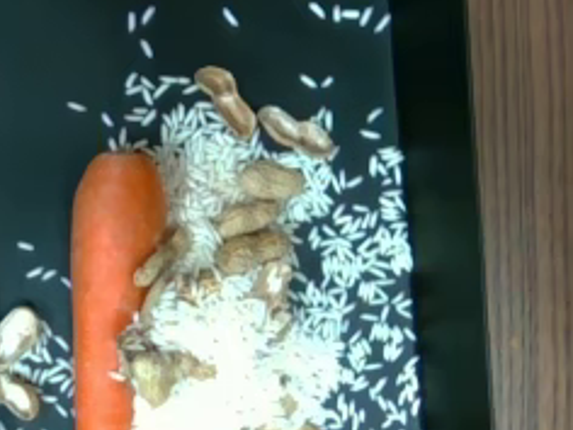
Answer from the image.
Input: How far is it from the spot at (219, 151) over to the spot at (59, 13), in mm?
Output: It's about 73 mm.
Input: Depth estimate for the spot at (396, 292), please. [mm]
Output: It's 295 mm away.
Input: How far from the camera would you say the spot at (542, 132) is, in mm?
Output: Maybe 304 mm.
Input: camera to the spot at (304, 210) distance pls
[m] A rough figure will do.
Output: Depth: 0.29 m.
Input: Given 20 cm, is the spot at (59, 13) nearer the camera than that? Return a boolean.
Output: false
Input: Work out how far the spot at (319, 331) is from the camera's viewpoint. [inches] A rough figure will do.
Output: About 11 in from the camera.
